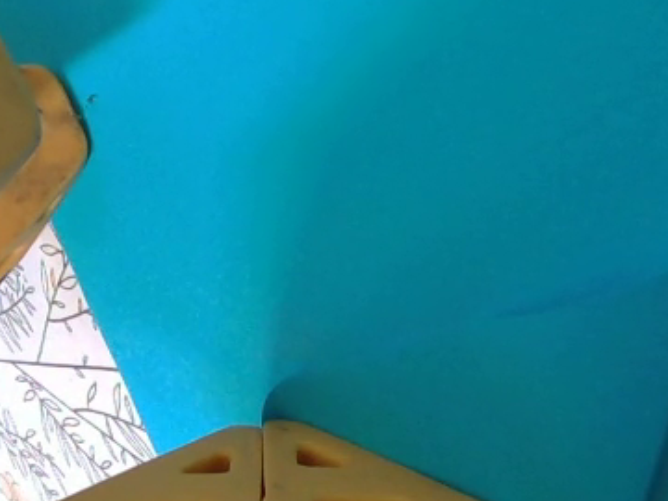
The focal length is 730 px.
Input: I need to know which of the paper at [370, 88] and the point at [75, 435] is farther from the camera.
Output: the point at [75, 435]
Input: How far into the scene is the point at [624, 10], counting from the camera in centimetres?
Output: 5.0 cm
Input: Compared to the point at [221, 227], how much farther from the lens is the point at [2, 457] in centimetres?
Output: 9.8 cm
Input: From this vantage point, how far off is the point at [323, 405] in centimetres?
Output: 8.7 cm
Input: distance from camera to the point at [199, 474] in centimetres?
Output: 7.9 cm
